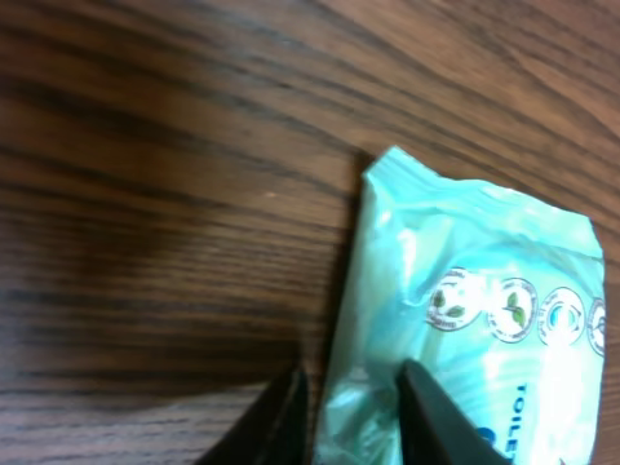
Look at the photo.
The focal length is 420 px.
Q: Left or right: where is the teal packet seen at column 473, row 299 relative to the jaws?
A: right
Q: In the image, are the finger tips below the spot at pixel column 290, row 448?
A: no
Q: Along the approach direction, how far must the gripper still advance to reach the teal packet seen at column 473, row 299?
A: 9 millimeters
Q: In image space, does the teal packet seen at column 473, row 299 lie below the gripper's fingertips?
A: no
